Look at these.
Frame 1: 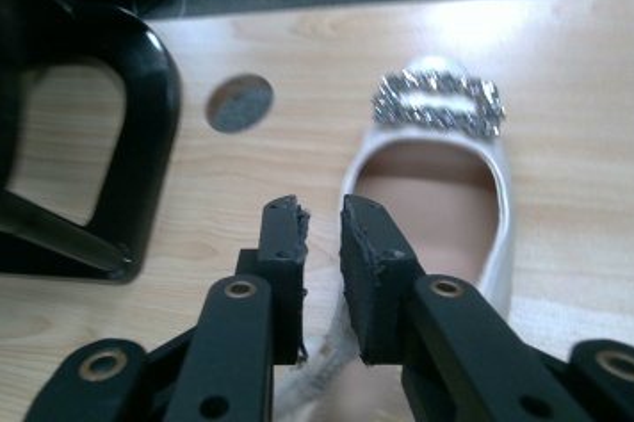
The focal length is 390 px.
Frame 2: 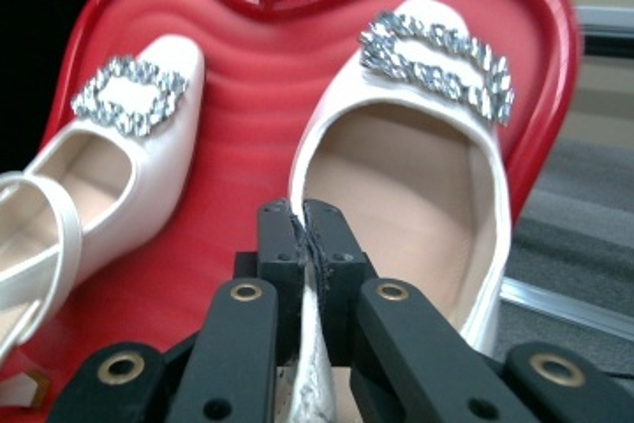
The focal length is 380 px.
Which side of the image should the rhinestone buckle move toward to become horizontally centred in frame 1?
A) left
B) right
A)
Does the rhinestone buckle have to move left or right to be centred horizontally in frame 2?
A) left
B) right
B)
